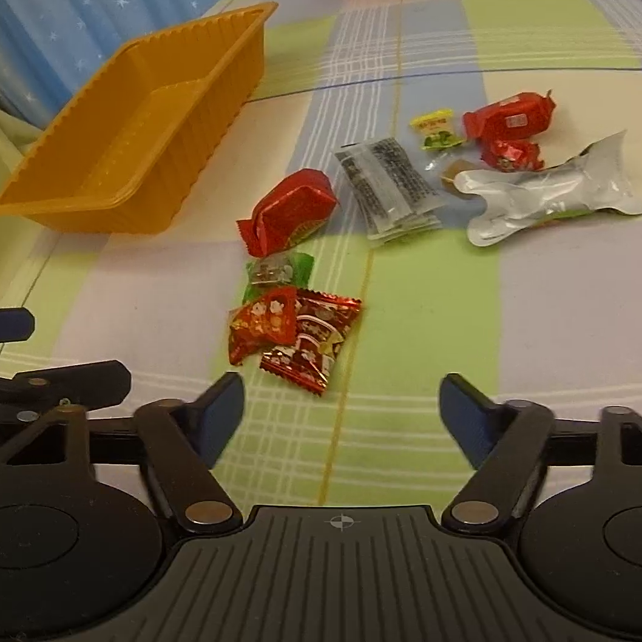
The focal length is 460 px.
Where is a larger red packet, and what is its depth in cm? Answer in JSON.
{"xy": [300, 202], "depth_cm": 25.8}
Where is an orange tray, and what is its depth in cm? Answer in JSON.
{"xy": [121, 158], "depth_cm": 41.1}
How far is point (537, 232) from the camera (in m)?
0.23
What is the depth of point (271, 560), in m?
0.05
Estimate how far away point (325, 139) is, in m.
0.34
